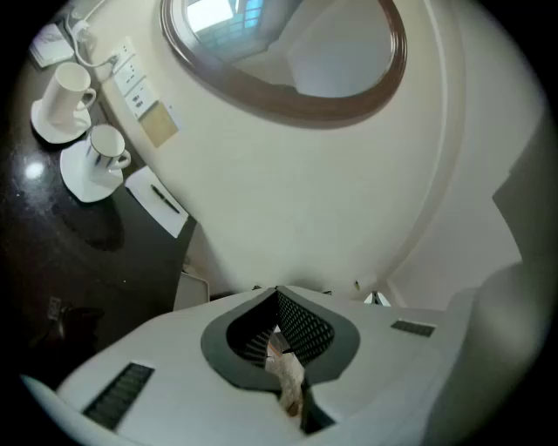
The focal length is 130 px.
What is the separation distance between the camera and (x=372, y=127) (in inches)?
13.97

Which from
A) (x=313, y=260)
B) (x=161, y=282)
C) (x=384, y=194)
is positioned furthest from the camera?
(x=313, y=260)

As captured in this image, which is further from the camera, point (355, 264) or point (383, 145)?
point (355, 264)

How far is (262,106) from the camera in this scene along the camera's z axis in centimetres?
27.3

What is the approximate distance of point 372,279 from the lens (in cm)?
148.2

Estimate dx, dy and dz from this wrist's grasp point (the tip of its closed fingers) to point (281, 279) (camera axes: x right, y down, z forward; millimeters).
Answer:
(29, 384, 810)

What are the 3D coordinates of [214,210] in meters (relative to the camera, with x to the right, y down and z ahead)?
(-0.229, -0.036, 0.457)

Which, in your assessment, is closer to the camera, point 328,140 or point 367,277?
point 328,140

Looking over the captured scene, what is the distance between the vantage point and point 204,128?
0.290m

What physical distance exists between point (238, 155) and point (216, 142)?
0.241 feet

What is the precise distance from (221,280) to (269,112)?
2.987 ft

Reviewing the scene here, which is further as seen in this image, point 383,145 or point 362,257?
point 362,257

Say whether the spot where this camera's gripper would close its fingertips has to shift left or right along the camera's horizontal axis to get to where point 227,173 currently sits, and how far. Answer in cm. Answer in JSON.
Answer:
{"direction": "left", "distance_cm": 16.2}

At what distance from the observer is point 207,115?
27.1 cm

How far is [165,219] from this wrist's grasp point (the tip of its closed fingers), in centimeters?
39.1

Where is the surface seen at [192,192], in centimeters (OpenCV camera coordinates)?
(-28.2, -9.5, 39.4)

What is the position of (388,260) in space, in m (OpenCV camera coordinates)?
(1.430, 0.510, 1.337)

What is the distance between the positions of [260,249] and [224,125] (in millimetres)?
539

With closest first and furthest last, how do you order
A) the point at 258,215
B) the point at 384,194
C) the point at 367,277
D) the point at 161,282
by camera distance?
the point at 161,282 < the point at 258,215 < the point at 384,194 < the point at 367,277

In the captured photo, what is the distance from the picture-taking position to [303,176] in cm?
44.6

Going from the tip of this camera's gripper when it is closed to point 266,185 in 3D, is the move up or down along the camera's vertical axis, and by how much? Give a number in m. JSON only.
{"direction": "up", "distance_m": 0.174}

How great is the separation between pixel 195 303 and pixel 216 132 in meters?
0.692

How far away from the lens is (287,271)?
857 mm

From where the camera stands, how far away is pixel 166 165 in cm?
32.0

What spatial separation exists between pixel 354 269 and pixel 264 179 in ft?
4.186

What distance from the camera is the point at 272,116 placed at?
30.9 cm

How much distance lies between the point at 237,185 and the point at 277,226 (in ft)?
0.830
